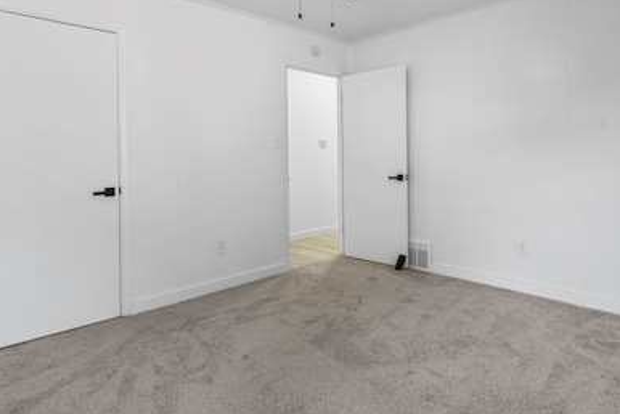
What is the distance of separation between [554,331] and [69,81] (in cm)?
367

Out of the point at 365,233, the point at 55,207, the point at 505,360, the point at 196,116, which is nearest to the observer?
the point at 505,360

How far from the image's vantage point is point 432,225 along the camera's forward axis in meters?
4.28

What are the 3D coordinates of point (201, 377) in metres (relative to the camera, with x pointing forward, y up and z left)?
(2.45, -0.89, 0.57)

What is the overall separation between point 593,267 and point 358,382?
2131mm

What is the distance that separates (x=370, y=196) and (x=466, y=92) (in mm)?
1491

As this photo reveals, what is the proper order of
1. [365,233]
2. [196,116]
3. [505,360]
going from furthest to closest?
[365,233]
[196,116]
[505,360]

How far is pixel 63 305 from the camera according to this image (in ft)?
10.2

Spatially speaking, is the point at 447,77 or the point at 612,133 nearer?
the point at 612,133

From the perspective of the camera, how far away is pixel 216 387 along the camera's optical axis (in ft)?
7.74

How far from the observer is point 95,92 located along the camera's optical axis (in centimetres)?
308

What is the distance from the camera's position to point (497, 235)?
379 centimetres

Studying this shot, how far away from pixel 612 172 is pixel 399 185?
1877 millimetres

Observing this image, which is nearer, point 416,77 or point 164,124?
point 164,124

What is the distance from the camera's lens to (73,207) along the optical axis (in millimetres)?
3071

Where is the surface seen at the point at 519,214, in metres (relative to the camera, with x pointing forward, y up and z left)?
(3.62, -0.05, -1.80)

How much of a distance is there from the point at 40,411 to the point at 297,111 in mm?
4760

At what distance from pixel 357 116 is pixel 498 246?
1.99 meters

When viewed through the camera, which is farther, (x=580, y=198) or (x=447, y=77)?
(x=447, y=77)

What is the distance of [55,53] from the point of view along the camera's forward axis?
9.45 feet

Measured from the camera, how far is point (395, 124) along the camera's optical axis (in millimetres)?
4345

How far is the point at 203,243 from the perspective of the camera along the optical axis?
377 cm

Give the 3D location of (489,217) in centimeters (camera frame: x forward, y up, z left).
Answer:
(384, -8, -162)
